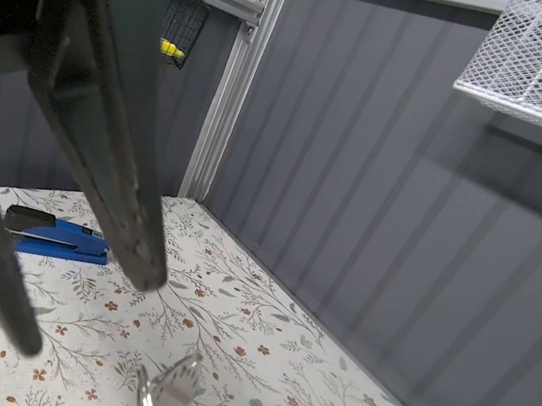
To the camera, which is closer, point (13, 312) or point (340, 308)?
point (13, 312)

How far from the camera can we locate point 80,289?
17.73 inches

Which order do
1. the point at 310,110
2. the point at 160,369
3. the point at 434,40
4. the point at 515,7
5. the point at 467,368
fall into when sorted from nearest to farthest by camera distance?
the point at 160,369
the point at 515,7
the point at 467,368
the point at 434,40
the point at 310,110

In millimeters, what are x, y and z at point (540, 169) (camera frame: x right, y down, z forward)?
(285, -33, 552)

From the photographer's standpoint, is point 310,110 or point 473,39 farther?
point 310,110

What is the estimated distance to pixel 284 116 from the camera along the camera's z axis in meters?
0.782

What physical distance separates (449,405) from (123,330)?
17.26 inches

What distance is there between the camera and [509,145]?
1.868ft

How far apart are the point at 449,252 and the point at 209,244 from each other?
1.176 ft

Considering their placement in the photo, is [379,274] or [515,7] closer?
[515,7]

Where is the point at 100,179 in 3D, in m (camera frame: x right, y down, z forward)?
(-0.046, -0.006, 0.097)

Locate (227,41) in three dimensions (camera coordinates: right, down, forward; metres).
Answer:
(-0.094, -0.301, 0.800)

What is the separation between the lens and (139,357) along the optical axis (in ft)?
1.350

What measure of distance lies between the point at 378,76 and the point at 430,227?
0.224 metres

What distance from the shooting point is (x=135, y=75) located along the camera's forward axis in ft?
0.252

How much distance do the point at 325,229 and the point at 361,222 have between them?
61 millimetres

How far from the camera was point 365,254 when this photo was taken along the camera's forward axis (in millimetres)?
672

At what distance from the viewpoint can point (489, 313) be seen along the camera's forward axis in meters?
0.571

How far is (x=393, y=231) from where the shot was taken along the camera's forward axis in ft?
2.126

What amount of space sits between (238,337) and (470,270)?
0.989 feet

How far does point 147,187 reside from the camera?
8.1cm

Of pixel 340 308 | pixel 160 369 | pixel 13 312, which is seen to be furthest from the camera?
pixel 340 308

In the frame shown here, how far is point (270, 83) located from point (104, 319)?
1.806 ft
